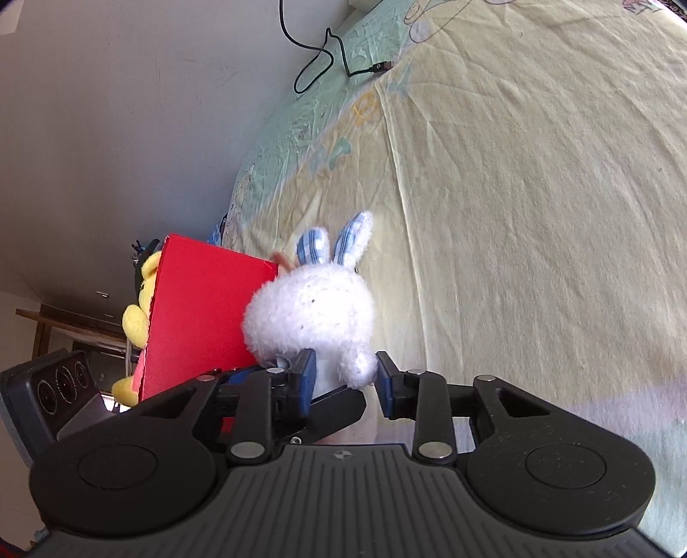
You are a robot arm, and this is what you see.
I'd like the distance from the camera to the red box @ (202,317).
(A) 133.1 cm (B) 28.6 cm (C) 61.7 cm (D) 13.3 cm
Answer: B
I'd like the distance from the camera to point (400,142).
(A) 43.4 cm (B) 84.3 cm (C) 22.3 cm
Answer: C
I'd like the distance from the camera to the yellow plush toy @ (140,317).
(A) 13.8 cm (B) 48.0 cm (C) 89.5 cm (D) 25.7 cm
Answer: D
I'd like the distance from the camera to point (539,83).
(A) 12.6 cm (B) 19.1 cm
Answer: A
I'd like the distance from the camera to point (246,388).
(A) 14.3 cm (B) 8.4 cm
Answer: B
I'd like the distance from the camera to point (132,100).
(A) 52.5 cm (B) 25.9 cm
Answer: A
